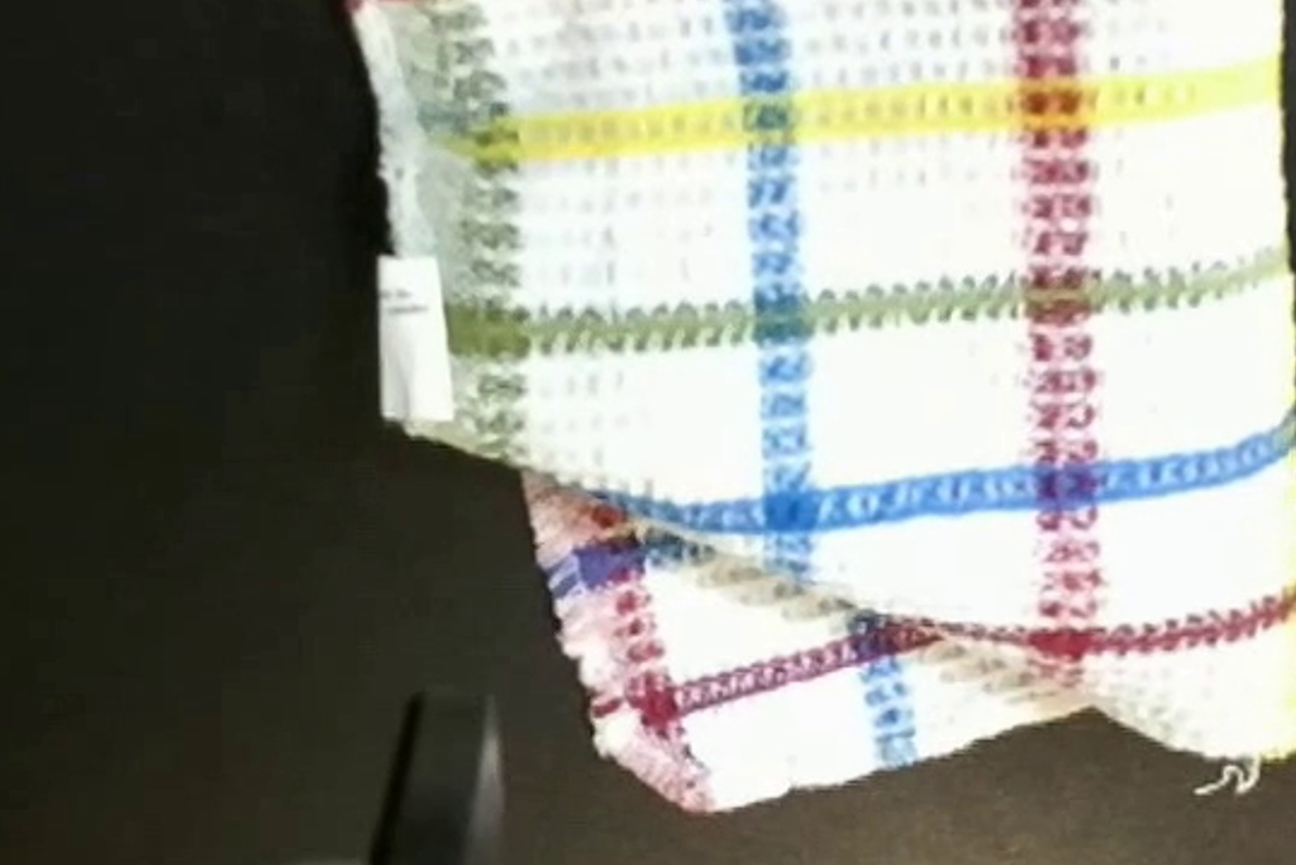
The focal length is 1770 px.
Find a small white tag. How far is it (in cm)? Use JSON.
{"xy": [415, 352], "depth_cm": 25.7}
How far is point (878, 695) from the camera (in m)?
0.315
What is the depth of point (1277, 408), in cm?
27.7
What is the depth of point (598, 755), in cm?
31.5
